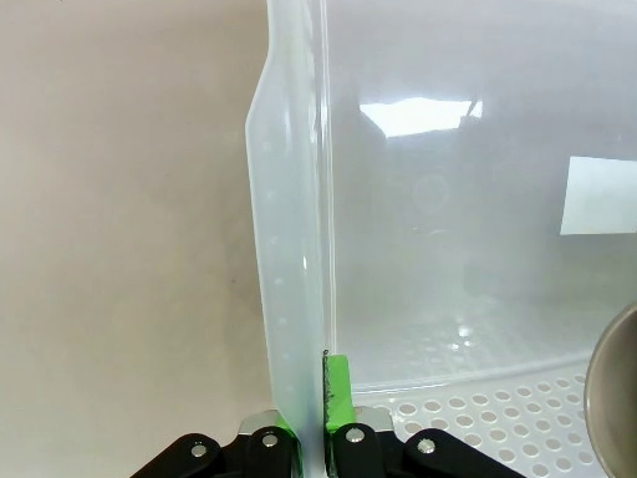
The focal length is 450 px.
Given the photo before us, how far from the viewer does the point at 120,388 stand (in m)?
0.209

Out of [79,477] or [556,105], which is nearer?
[556,105]

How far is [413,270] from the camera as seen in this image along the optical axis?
18.7 centimetres

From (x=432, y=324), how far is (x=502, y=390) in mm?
54

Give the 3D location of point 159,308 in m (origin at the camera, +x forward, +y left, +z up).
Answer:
(0.194, 0.071, -0.031)

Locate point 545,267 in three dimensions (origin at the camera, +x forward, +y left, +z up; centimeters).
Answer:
(19.0, -10.5, -1.2)

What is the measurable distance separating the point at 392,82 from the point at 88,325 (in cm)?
17.5

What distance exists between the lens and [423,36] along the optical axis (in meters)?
0.156

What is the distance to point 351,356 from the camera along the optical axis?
201 millimetres

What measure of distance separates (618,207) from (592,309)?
0.180ft

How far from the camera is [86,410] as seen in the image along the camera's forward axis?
215mm

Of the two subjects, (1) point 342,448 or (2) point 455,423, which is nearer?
(1) point 342,448

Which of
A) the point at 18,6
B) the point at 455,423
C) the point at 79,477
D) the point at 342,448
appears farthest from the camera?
the point at 79,477

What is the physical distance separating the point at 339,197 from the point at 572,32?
0.406 feet

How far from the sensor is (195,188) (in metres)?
0.175

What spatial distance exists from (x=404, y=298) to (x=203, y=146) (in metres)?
0.105

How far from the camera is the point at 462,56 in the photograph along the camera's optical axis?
159 millimetres

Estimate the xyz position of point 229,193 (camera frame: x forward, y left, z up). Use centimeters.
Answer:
(17.7, 3.5, 1.8)

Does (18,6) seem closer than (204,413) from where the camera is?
Yes

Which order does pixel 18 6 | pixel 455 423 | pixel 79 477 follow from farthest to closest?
pixel 79 477, pixel 455 423, pixel 18 6

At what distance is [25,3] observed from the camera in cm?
14.5

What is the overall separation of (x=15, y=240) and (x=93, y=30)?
0.105 m

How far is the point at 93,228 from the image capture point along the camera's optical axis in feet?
0.590
